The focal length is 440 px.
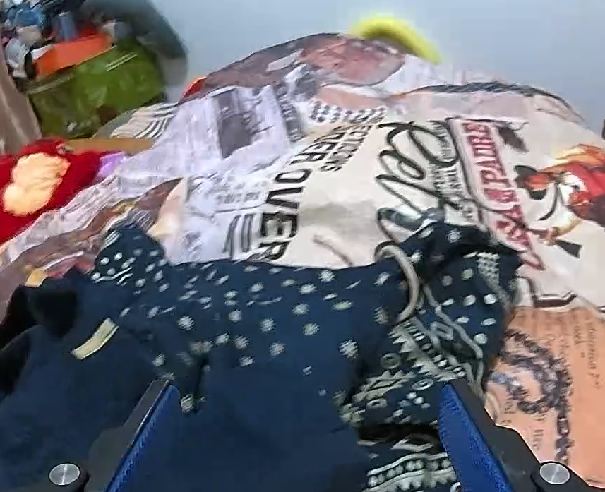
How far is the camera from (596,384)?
228 millimetres

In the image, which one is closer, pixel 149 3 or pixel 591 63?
pixel 591 63

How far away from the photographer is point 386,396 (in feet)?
0.791

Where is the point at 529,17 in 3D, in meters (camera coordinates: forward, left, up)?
(1.149, -0.745, 0.769)

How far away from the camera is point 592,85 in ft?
3.907

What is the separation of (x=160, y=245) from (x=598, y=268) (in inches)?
18.77

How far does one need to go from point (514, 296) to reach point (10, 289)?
0.537 metres

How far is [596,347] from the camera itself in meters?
0.251

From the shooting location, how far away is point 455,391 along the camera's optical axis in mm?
104

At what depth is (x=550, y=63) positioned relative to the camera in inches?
48.04

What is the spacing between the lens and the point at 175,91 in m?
1.878

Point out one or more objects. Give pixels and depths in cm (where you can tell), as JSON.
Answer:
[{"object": "small tan label", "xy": [95, 341]}, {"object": "dark blue garment", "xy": [233, 358], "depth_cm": 29.5}, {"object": "bedspread", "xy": [586, 394], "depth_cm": 22.5}]

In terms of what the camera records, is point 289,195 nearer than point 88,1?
Yes

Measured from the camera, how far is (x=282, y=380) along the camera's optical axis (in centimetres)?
25.1

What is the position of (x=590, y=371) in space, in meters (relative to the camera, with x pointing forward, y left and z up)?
(0.237, -0.195, -0.082)

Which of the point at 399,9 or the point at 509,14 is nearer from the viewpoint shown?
the point at 509,14

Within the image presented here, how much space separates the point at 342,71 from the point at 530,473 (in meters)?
0.748

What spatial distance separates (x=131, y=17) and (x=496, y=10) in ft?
4.465
